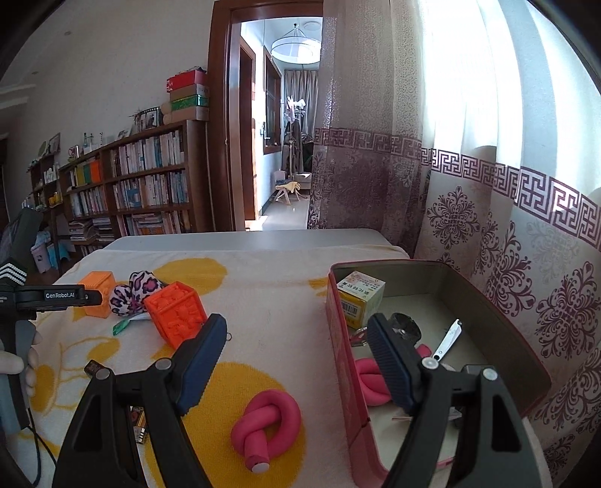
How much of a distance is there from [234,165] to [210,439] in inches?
60.69

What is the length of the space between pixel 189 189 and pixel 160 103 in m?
0.713

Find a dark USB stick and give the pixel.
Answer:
(94, 370)

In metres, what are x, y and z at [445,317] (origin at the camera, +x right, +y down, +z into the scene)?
(0.198, 0.081, 0.254)

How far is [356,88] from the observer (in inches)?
16.07

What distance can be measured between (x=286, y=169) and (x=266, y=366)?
12.731 ft

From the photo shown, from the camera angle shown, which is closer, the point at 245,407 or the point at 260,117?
the point at 245,407

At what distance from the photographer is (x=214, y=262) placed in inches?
16.29

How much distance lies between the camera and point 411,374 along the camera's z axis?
2.58 inches

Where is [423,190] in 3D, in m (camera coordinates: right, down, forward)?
(0.298, -0.156, 0.466)

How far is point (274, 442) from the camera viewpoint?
4.83 inches

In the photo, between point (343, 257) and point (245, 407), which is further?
point (343, 257)

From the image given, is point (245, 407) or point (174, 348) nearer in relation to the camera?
point (245, 407)

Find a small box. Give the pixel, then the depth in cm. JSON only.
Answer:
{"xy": [361, 297], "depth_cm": 23.5}

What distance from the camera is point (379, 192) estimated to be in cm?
54.2

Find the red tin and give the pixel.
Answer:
[340, 360]

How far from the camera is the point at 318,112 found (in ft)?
1.722

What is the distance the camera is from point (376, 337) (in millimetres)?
95

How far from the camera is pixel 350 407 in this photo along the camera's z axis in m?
0.139

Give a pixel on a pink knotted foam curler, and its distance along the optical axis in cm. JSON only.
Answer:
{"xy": [265, 422], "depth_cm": 13.5}

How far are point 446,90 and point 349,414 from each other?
57.9cm

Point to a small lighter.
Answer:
(139, 424)
